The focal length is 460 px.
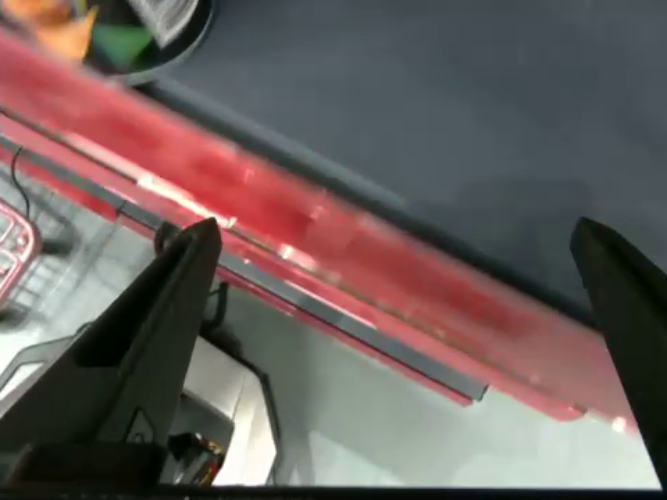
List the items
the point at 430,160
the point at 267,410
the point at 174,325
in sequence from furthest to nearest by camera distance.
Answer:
the point at 267,410 → the point at 430,160 → the point at 174,325

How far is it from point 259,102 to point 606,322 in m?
0.133

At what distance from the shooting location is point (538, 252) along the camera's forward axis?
0.526 feet

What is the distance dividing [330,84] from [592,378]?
14.8cm

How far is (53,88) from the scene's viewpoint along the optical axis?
17.9 cm

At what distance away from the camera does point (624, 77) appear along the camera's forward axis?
17.4cm

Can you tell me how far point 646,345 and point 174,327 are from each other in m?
0.098

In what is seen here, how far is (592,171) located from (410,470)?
101.8cm

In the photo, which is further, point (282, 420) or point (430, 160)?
point (282, 420)

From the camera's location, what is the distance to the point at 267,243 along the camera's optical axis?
0.590ft

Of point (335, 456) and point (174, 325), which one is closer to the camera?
point (174, 325)

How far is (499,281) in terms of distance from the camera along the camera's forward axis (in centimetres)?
16.1

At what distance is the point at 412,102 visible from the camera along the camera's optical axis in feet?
0.561

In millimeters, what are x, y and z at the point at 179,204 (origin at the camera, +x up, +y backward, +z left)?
(18, -187, 61)

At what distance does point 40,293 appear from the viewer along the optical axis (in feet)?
3.678

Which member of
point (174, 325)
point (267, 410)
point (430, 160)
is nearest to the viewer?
point (174, 325)

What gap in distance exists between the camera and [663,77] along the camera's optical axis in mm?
173

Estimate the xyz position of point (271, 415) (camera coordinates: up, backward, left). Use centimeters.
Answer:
(-35.0, -97.0, 12.7)

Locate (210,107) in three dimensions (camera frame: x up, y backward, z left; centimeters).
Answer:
(5.2, -17.0, 4.4)

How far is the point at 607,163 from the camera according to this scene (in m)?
0.167

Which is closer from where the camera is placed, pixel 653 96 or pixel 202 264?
pixel 202 264

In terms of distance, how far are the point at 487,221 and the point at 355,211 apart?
0.048 metres

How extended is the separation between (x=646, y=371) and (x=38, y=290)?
128.2 cm
